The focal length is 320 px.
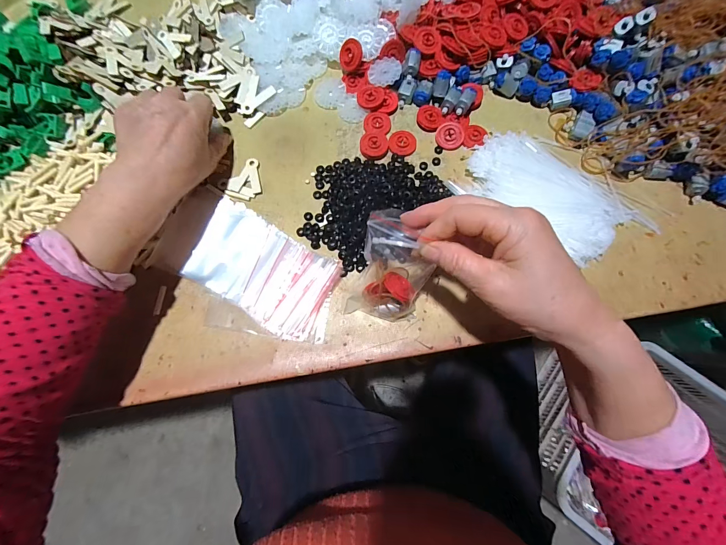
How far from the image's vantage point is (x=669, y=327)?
2.247ft

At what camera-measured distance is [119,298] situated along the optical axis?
26.6 cm

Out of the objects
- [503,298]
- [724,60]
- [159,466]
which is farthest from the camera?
[159,466]

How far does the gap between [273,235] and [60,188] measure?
23.2 cm

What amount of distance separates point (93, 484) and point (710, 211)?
4.665ft

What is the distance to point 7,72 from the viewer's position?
0.340 metres

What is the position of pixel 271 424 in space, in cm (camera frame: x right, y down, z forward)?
(-10.9, 18.1, 38.3)

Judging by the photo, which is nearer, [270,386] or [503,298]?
[503,298]

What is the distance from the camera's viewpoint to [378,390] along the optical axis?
38.33 inches

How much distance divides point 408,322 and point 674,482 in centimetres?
21.1

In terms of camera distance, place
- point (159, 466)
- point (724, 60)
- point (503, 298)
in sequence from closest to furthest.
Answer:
point (503, 298) < point (724, 60) < point (159, 466)

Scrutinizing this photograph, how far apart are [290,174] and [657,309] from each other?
410mm

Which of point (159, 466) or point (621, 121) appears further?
point (159, 466)

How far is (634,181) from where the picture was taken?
0.367 m

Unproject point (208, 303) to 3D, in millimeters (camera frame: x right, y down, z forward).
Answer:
(-157, 31, 325)

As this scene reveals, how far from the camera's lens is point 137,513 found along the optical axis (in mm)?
856

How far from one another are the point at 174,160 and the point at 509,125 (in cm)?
36.4

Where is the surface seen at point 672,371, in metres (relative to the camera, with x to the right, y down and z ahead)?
(0.706, 0.225, 0.731)

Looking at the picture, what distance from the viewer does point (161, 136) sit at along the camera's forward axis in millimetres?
283

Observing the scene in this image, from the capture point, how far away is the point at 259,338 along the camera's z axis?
0.314 meters

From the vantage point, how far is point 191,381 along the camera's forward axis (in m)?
0.303

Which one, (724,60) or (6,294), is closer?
(6,294)

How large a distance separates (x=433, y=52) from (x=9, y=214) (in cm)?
49.7
